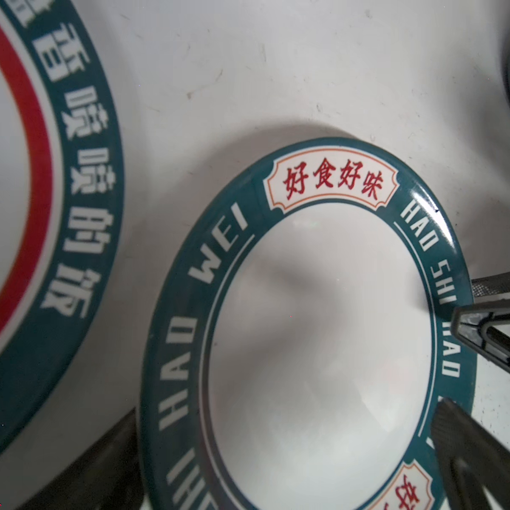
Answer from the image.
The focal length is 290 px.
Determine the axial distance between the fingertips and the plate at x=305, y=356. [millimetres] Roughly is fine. around 31 millimetres
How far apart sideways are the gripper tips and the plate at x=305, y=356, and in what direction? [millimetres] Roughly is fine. 6 millimetres right
